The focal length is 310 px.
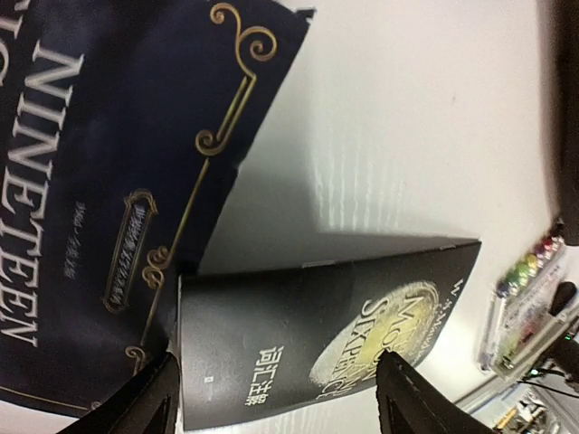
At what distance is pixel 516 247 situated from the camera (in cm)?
17.1

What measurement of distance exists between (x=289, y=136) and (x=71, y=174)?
61 millimetres

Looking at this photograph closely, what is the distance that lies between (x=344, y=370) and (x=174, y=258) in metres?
0.106

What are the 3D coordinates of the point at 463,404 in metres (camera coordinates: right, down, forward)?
(0.235, 0.249, 0.295)

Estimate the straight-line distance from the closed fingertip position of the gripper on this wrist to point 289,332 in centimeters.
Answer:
1.5

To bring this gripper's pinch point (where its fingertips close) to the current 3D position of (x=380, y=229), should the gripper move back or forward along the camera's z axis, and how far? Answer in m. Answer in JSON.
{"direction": "forward", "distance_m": 0.024}

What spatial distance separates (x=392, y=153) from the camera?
105 mm

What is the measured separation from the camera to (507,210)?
14.8cm

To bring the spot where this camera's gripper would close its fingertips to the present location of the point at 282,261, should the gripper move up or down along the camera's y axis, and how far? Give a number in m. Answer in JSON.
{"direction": "up", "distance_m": 0.034}

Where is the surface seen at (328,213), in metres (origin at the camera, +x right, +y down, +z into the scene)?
(0.016, 0.001, 0.107)

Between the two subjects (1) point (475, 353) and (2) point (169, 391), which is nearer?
(2) point (169, 391)

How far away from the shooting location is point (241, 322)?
0.095m

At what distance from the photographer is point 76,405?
0.082 m

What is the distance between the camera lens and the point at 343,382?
5.61 inches

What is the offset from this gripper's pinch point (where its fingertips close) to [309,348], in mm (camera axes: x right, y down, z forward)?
(11, 3, 22)

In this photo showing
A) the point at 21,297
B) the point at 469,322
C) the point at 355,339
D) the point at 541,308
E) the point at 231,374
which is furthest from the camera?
the point at 541,308

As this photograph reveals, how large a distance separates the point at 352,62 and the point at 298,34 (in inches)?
1.12

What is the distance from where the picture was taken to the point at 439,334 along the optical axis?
6.81 inches

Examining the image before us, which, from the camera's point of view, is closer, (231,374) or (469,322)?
(231,374)

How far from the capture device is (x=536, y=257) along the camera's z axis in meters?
0.183

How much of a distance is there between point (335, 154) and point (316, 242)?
33mm

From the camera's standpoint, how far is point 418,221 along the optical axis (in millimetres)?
124

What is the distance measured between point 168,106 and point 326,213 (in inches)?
2.54

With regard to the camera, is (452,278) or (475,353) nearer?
(452,278)

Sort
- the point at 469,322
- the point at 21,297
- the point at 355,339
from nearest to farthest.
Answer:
the point at 21,297 → the point at 355,339 → the point at 469,322

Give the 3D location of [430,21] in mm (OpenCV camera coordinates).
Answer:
(53, -68, 87)

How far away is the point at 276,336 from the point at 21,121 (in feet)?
0.335
